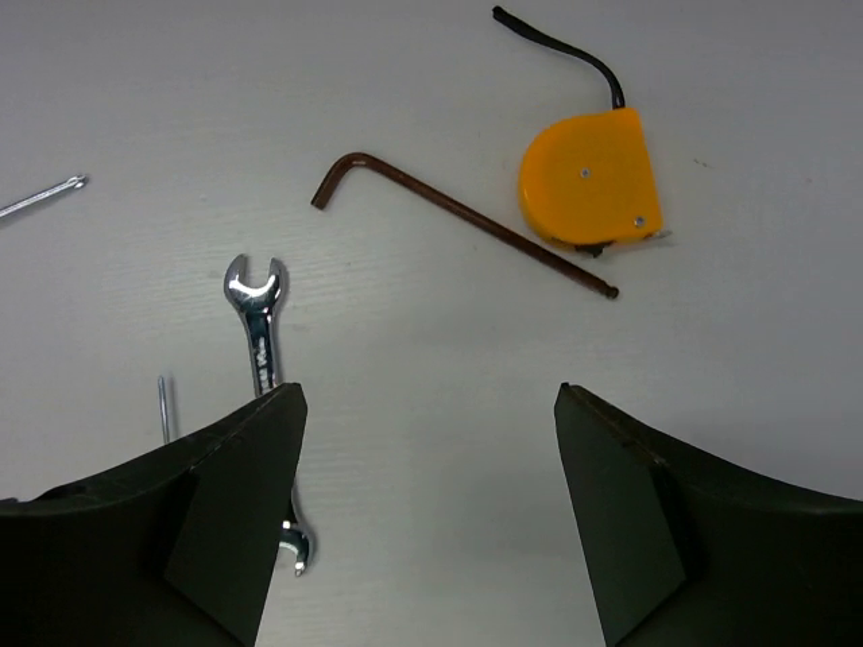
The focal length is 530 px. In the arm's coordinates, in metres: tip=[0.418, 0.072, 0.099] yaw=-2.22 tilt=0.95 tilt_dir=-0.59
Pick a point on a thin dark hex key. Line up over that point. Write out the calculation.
Thin dark hex key: at (352, 161)
Going straight down, the gripper lands at: (449, 386)
Error right in the image: about -0.045 m
Error up in the image: about 0.107 m
Image right, in the arm's axes = (cos(yaw), sin(yaw)) = (cos(-2.22), sin(-2.22)) = (-0.605, -0.797)
Image up, in the arm's axes = (-sin(yaw), cos(yaw)) = (0.797, -0.605)
Move = error right * image right + error up * image up = -0.045 * (-0.605, -0.797) + 0.107 * (0.797, -0.605) = (0.113, -0.029) m
New position = tip + move = (0.418, 0.072) + (0.113, -0.029) = (0.531, 0.043) m
Length of the move = sqrt(0.113^2 + (-0.029)^2) = 0.117 m
Lined up to begin with (within 0.02 m)? 0.117 >= 0.02, so no
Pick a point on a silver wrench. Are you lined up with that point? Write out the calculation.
Silver wrench: at (256, 303)
Going straight down, the gripper lands at: (449, 386)
Error right in the image: about -0.090 m
Error up in the image: about 0.039 m
Image right, in the arm's axes = (cos(yaw), sin(yaw)) = (cos(-2.22), sin(-2.22)) = (-0.605, -0.797)
Image up, in the arm's axes = (-sin(yaw), cos(yaw)) = (0.797, -0.605)
Move = error right * image right + error up * image up = -0.090 * (-0.605, -0.797) + 0.039 * (0.797, -0.605) = (0.086, 0.048) m
New position = tip + move = (0.418, 0.072) + (0.086, 0.048) = (0.504, 0.120) m
Length of the move = sqrt(0.086^2 + 0.048^2) = 0.098 m
Lined up (within 0.02 m)? 0.098 >= 0.02, so no
